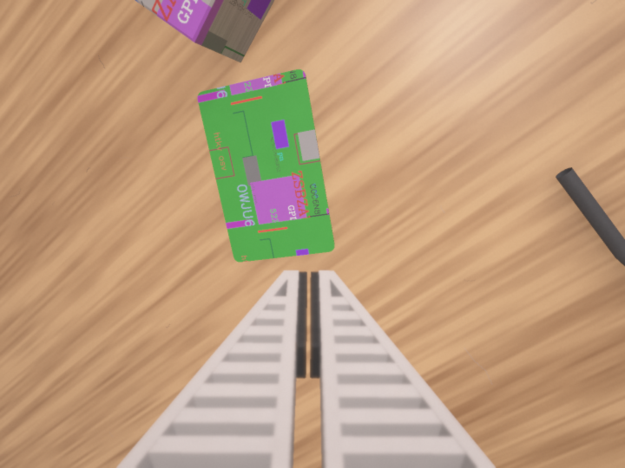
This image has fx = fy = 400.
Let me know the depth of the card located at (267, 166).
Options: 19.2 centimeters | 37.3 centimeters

19.2 centimeters

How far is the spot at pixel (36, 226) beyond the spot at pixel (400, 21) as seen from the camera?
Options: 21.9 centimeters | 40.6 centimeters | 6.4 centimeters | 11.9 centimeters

6.4 centimeters

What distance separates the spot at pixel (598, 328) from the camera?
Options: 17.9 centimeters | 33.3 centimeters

17.9 centimeters

